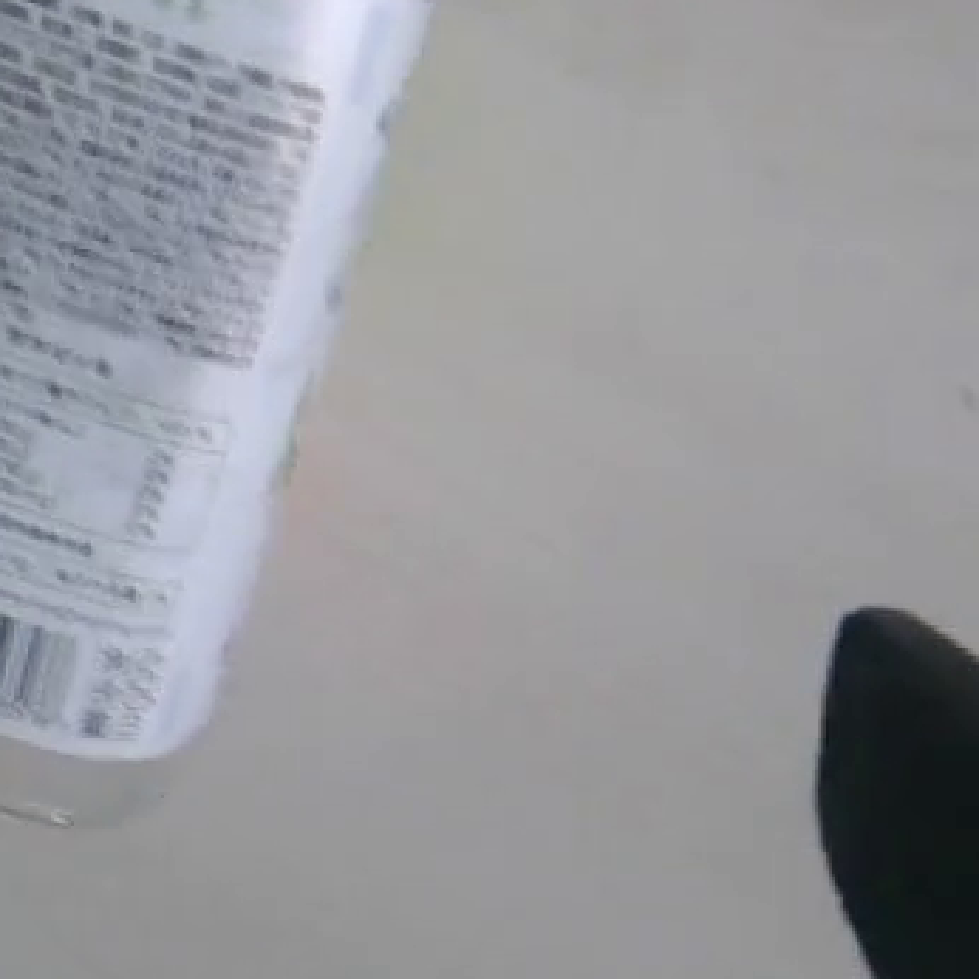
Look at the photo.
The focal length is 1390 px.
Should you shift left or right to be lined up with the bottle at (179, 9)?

Left.

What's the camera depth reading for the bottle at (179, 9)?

165 millimetres.

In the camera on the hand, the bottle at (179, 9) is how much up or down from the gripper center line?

Up: 50 millimetres.

